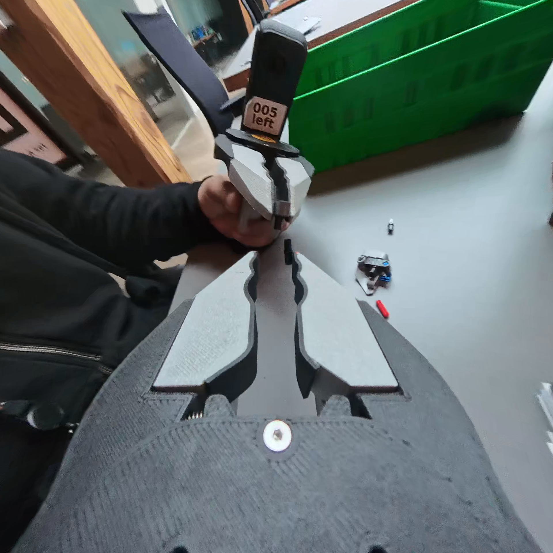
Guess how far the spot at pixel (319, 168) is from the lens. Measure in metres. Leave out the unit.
0.344
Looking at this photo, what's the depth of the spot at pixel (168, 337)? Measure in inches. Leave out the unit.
3.1
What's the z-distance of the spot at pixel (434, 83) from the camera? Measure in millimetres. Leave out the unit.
254
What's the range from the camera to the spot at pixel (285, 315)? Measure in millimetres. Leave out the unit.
223
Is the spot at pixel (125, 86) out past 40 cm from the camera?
yes
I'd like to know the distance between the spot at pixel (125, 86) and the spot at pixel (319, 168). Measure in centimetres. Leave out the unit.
84.6
